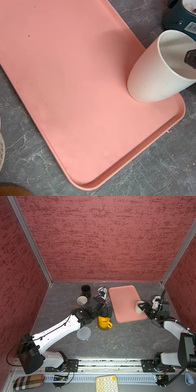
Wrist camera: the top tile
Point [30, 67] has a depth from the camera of 36.3 centimetres.
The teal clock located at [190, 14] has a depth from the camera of 50.2 centimetres.
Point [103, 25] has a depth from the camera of 47.2 centimetres.
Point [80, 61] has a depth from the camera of 41.2 centimetres.
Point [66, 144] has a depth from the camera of 33.9 centimetres.
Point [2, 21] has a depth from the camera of 37.7 centimetres.
